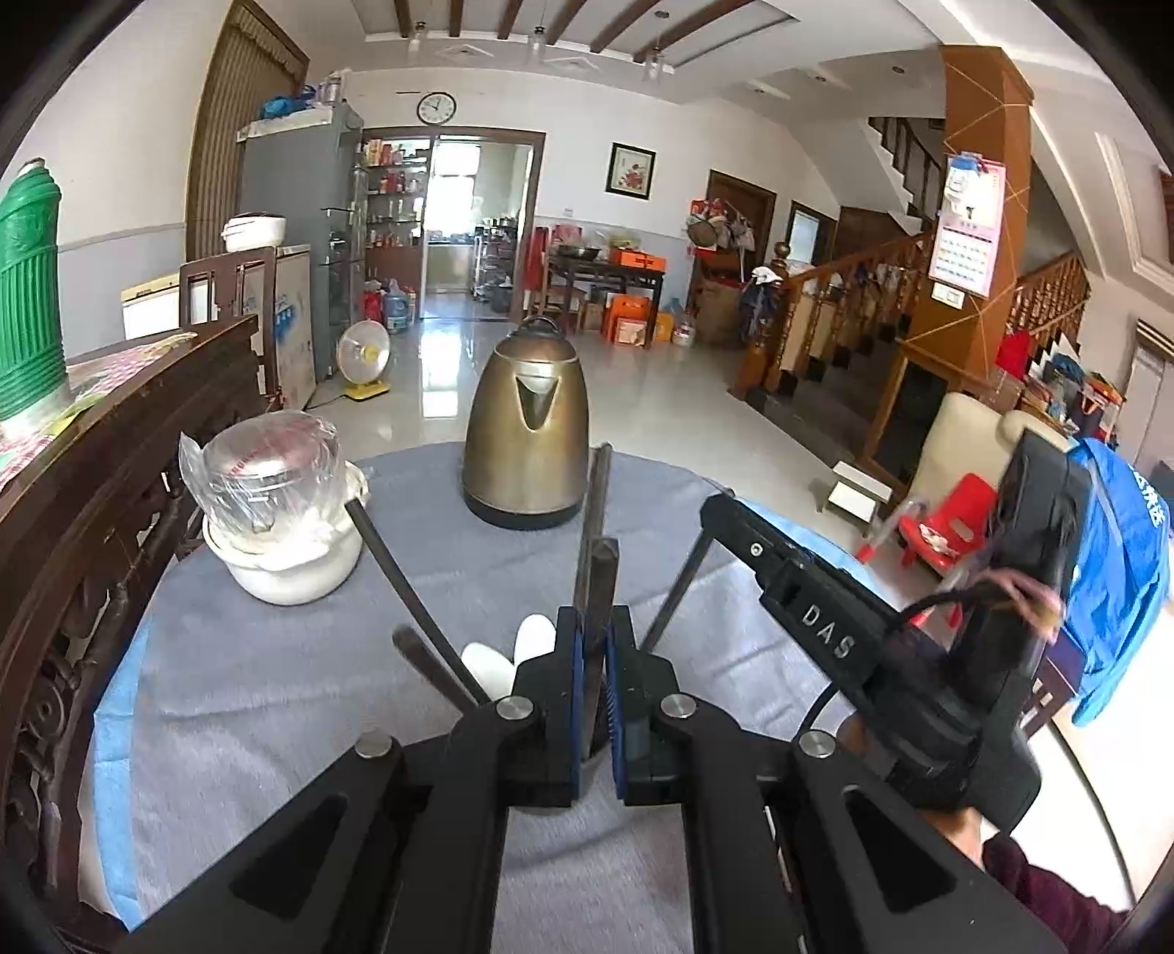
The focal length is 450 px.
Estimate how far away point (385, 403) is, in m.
2.262
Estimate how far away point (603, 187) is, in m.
3.677
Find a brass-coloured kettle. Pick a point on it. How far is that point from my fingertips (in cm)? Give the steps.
Where the fingertips would meet: pixel (584, 621), depth ≈ 13.1 cm
Brass-coloured kettle: pixel (524, 440), depth ≈ 48.0 cm
Forward = object depth - fingertip depth = 48.0 - 13.1 = 34.9 cm
Right of the fingertips ≈ -6.5 cm
Down from the fingertips ≈ -10.2 cm
Distance = √(forward² + right² + down²) = √(34.9² + (-6.5)² + (-10.2)²) = 36.9 cm
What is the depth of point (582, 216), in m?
3.803
